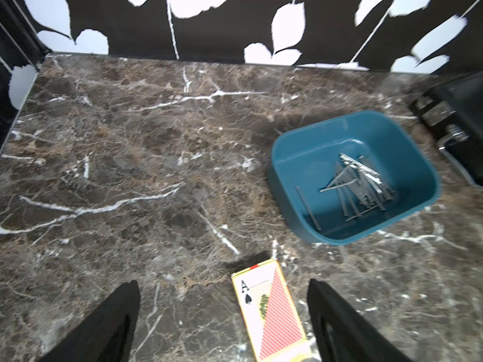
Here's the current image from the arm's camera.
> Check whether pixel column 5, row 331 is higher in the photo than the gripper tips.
No.
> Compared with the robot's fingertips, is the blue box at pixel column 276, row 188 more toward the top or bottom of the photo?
Top.
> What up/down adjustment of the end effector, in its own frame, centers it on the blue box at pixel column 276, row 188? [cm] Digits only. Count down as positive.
+6.3
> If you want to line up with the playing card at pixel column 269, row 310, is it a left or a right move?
right
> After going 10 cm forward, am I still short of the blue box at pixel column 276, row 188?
Yes.
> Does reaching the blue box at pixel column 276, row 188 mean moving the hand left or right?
right
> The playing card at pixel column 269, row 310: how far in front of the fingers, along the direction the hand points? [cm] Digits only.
9.1
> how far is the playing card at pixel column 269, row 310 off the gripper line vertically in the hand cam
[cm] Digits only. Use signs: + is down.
+16.4
